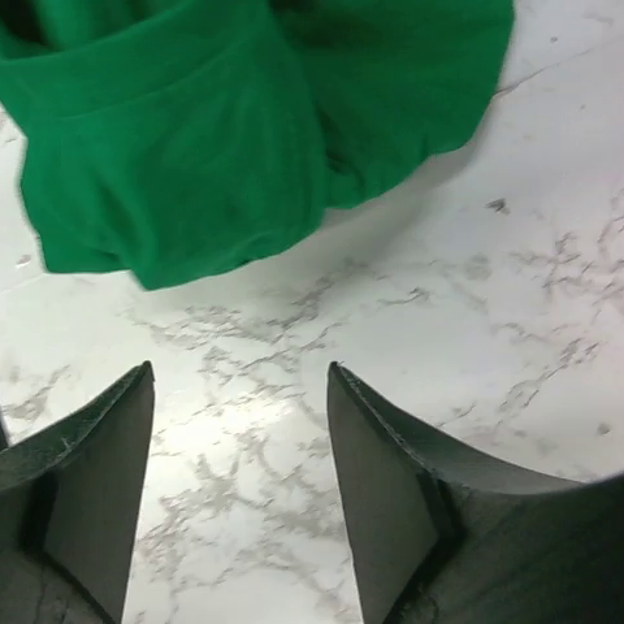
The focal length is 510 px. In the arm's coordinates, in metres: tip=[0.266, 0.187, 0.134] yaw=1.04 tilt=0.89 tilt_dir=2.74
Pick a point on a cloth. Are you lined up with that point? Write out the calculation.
Cloth: pixel (120, 78)
Spot straight below the gripper: (280, 356)
Error right in the image ≈ -0.033 m
Error up in the image ≈ 0.090 m
Image right, in the arm's axes = (cos(yaw), sin(yaw)) = (cos(1.04), sin(1.04)) = (0.506, 0.862)
Image up, in the arm's axes = (-sin(yaw), cos(yaw)) = (-0.862, 0.506)
Move = error right × image right + error up × image up = -0.033 × (0.506, 0.862) + 0.090 × (-0.862, 0.506) = (-0.094, 0.017) m
Target = tip + move = (0.266, 0.187) + (-0.094, 0.017) = (0.172, 0.204) m
Length of the move = √((-0.094)² + 0.017²) = 0.096 m
Lined up (within 0.02 m)? 0.096 ≥ 0.02, so no
